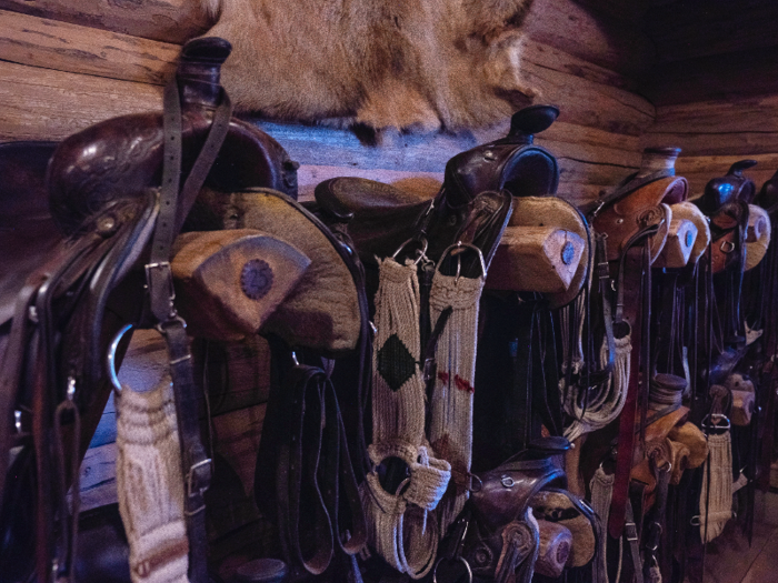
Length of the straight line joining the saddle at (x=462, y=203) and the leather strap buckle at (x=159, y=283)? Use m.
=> 0.57
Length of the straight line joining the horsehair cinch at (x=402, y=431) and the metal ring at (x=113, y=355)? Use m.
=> 0.50
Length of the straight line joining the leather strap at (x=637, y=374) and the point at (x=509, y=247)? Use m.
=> 0.64
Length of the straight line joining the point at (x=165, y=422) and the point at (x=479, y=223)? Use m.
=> 0.59
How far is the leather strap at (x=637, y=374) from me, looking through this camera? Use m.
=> 1.74
